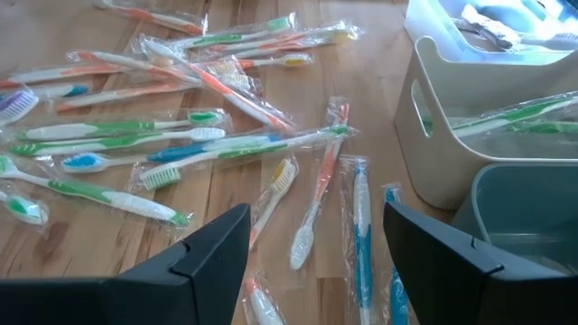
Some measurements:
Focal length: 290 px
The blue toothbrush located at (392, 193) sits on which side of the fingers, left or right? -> right
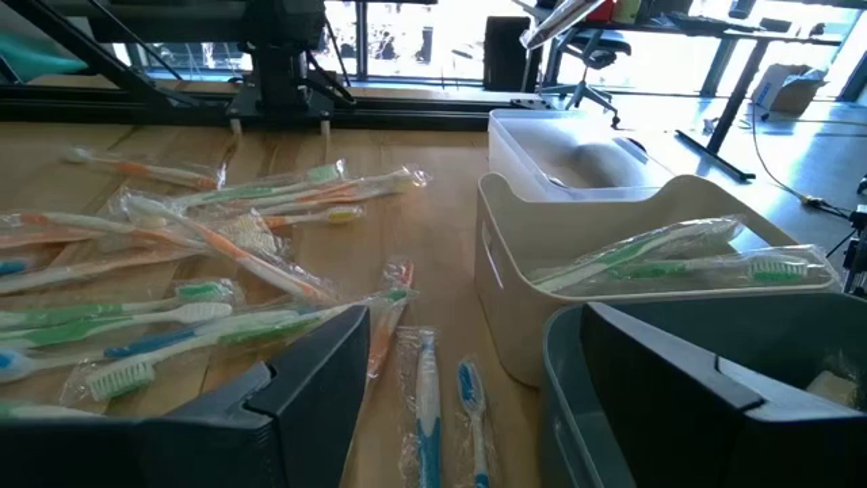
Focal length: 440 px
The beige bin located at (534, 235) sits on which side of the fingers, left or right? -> right
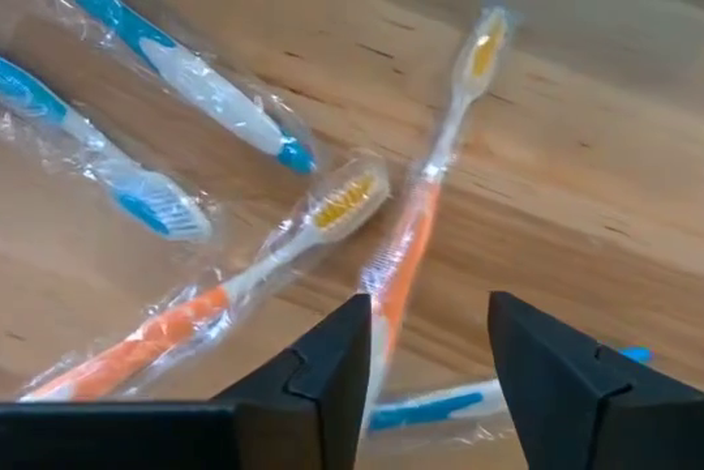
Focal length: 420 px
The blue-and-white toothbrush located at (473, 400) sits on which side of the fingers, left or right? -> right
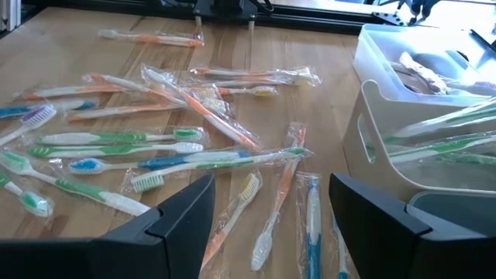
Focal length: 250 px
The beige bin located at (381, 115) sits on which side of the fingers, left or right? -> right
